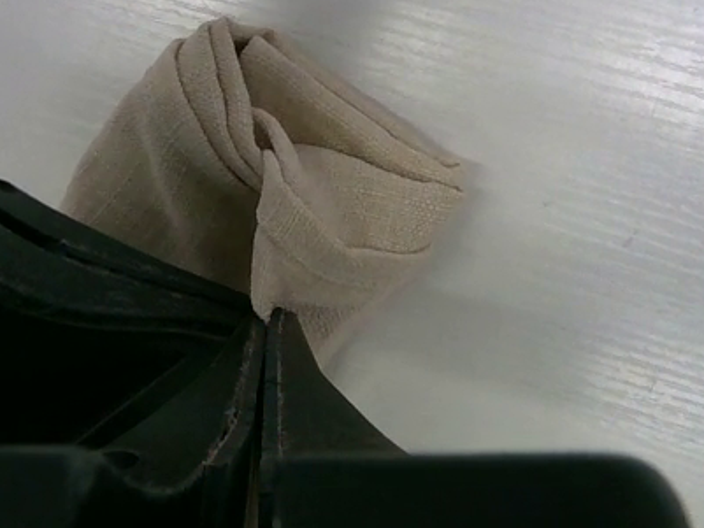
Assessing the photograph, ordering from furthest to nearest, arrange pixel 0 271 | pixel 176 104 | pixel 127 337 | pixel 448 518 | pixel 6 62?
pixel 6 62
pixel 176 104
pixel 127 337
pixel 0 271
pixel 448 518

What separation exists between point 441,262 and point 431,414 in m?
0.043

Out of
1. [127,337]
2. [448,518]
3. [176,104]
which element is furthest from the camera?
[176,104]

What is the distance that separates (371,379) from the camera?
19.3 centimetres

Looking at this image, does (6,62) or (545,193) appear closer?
(545,193)

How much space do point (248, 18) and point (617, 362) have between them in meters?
0.127

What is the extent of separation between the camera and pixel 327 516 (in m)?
0.032

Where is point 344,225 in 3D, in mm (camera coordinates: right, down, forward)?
(-2, -9, 153)

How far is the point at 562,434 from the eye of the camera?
0.185 m

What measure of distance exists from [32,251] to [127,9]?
0.322 ft

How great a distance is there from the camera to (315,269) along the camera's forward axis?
0.148 meters

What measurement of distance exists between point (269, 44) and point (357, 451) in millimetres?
114

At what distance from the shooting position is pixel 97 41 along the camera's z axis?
0.187 m

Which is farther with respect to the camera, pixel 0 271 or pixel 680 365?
pixel 680 365

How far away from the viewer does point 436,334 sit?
18.6cm

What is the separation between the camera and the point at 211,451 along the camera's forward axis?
0.078 metres

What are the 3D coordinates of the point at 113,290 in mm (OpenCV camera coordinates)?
(-44, 5, 124)

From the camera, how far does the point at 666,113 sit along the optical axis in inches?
6.32

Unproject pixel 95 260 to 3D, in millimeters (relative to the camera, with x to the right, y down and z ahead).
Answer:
(-48, -1, 127)

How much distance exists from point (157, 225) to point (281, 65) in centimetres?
4.8

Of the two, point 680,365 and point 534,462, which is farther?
point 680,365

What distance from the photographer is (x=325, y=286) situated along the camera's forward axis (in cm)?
15.2

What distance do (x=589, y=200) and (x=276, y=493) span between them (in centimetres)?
15.1
